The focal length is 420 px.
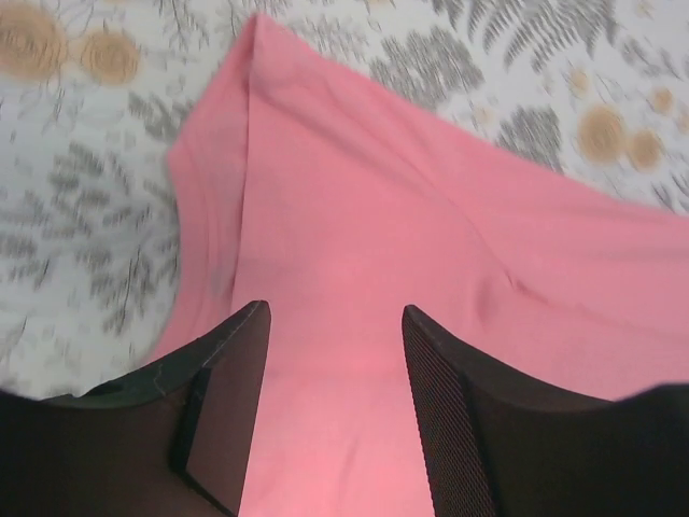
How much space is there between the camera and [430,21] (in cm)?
25.7

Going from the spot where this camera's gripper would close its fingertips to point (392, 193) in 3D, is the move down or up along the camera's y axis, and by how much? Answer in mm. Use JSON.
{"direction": "up", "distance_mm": 61}

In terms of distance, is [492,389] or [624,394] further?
[624,394]

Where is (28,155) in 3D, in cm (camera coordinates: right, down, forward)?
(-16.1, -5.6, 21.8)

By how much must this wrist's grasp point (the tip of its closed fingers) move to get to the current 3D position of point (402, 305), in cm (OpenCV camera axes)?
(4.5, 1.0, 12.8)

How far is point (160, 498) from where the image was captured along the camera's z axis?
0.068 m

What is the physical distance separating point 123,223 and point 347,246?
129mm

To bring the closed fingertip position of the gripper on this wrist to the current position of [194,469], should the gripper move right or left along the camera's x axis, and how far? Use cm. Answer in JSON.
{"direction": "left", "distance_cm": 2.4}

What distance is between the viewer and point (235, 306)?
24.9cm

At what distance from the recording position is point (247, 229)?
248mm

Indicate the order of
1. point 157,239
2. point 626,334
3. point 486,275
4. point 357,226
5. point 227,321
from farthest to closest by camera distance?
point 626,334, point 486,275, point 357,226, point 157,239, point 227,321

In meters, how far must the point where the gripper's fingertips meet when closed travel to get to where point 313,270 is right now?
0.112

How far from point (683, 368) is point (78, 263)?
17.73 inches

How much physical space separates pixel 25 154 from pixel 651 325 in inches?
17.30

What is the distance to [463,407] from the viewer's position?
0.077 meters

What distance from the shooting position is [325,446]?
0.913ft

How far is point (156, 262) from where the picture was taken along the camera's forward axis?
0.785 feet

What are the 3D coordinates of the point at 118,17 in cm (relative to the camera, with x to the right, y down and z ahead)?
(-11.4, -12.8, 21.9)

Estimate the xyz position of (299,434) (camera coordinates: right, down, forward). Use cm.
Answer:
(-2.4, 11.1, 27.3)

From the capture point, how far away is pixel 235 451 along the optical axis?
0.349ft

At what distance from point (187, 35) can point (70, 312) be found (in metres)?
0.166

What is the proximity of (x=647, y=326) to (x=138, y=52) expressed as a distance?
1.316ft

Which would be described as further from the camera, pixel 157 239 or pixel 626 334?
pixel 626 334

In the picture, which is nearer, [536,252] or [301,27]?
[301,27]

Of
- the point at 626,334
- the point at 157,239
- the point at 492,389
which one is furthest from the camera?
the point at 626,334

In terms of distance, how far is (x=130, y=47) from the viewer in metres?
0.222

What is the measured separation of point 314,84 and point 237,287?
127mm
